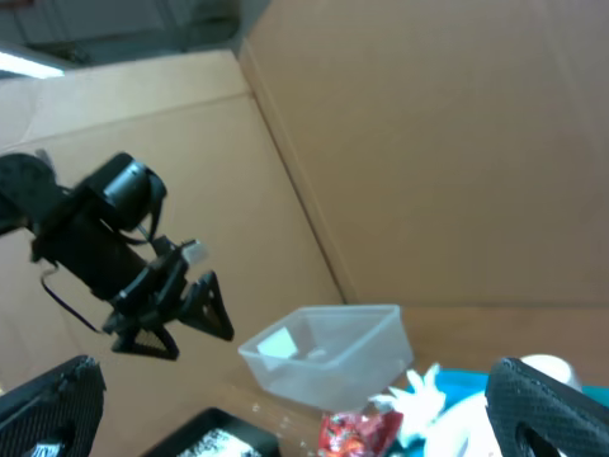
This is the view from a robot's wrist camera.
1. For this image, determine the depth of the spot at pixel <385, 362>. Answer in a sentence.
The camera is 64.9 cm from the spot at pixel <385, 362>.
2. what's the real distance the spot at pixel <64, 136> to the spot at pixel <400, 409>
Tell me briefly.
Estimated: 86.7 cm.
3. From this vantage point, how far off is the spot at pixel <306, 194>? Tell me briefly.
Close to 106.3 cm.
